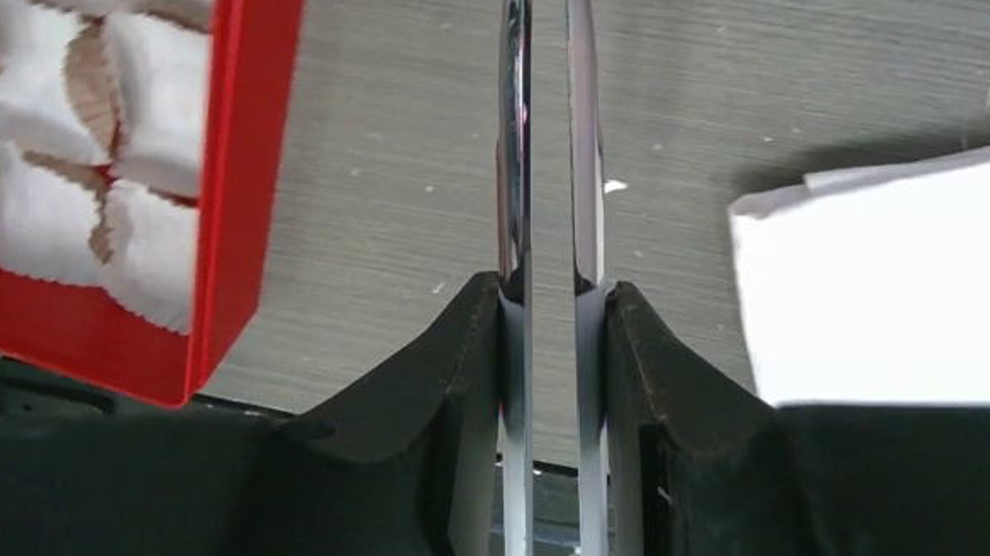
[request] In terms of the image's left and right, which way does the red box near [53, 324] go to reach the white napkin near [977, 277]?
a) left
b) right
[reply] b
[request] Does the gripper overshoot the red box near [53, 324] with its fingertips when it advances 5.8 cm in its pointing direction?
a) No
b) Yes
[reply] a
